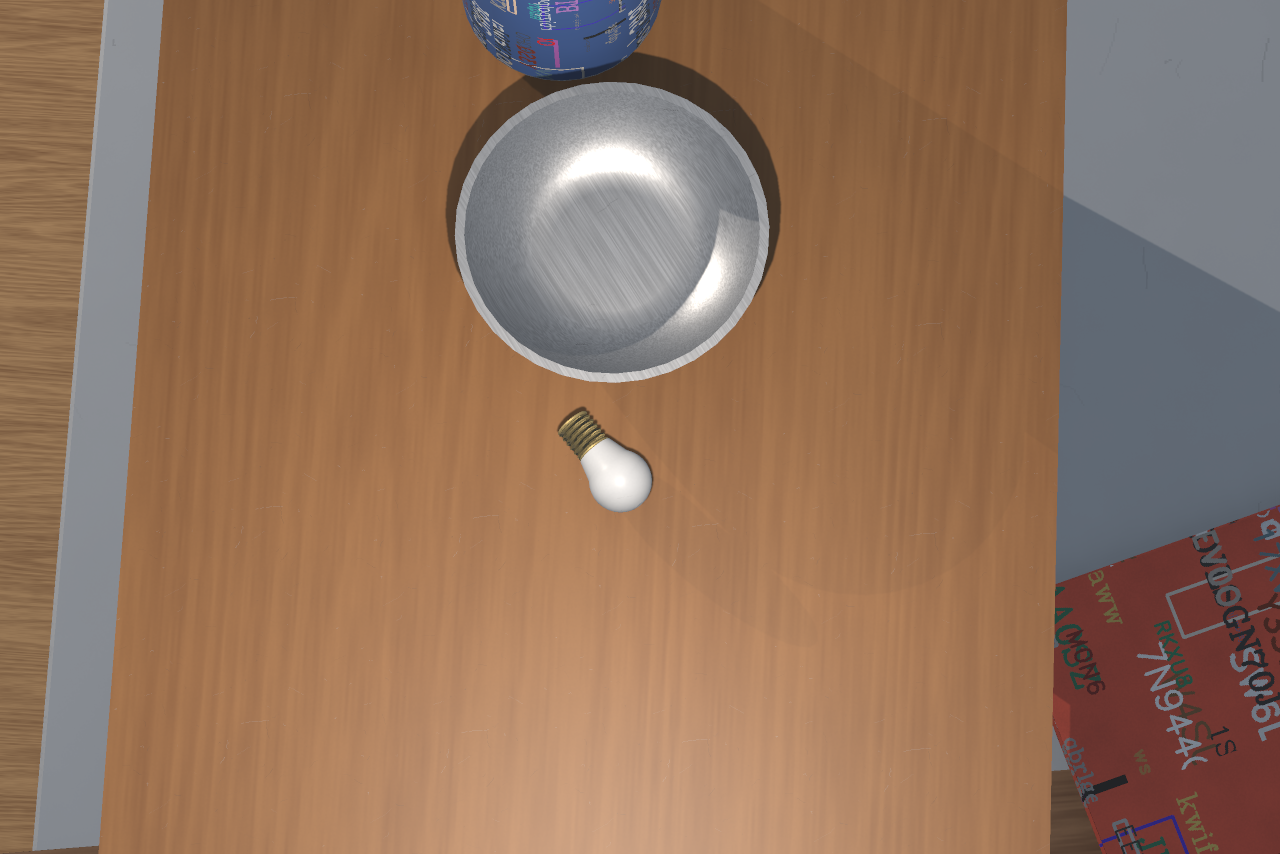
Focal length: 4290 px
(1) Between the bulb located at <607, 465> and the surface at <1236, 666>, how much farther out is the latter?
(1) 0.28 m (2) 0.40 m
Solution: (2) 0.40 m
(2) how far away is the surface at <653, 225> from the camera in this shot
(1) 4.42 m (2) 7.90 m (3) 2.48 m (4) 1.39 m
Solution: (4) 1.39 m
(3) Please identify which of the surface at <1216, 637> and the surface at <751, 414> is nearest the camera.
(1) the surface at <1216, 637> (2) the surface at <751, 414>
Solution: (2) the surface at <751, 414>
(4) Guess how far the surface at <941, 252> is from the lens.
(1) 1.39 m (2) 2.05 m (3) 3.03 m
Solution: (1) 1.39 m
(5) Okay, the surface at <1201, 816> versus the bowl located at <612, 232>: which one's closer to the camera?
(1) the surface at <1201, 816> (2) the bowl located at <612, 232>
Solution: (2) the bowl located at <612, 232>
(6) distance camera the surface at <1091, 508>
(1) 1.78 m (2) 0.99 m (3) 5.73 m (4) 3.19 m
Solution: (1) 1.78 m
